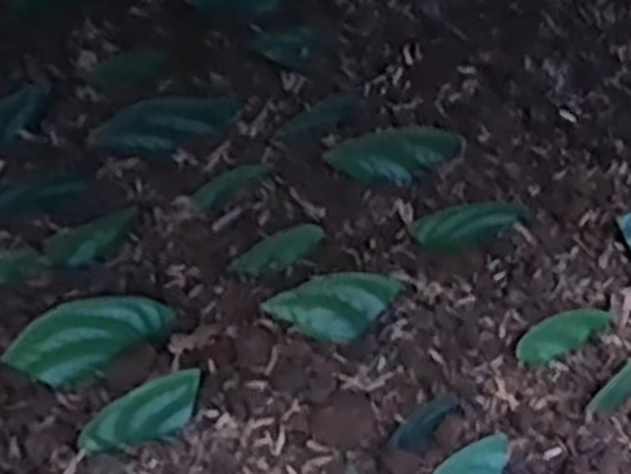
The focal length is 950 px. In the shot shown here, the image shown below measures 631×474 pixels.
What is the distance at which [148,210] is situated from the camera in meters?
0.408

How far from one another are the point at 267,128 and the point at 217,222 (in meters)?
0.051

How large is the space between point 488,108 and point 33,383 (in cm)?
21.0

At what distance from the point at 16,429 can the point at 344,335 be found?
0.399ft

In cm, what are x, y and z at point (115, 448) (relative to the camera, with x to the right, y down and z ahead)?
(-6.7, 7.4, 35.0)

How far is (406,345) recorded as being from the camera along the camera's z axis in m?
0.346

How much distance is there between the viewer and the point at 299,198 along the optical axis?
1.272ft

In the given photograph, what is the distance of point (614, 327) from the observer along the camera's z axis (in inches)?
13.30

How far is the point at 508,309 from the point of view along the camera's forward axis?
351mm

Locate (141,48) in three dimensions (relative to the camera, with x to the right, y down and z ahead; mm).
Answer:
(-73, -82, 453)

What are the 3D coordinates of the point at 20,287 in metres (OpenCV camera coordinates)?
(-0.108, 0.020, 0.395)

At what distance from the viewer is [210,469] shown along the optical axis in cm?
33.7

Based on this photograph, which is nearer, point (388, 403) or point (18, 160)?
point (388, 403)

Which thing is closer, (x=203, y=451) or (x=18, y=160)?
(x=203, y=451)

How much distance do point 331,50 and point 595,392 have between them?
0.198m

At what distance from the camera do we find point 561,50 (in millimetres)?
431

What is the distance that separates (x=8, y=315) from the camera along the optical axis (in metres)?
0.392

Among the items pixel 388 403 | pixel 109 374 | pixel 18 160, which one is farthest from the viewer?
pixel 18 160

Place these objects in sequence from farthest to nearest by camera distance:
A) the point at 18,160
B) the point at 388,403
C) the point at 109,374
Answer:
the point at 18,160, the point at 109,374, the point at 388,403

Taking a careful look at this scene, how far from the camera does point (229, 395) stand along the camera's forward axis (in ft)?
1.154

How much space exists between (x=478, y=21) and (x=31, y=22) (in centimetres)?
19.9

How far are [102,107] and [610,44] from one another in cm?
22.6
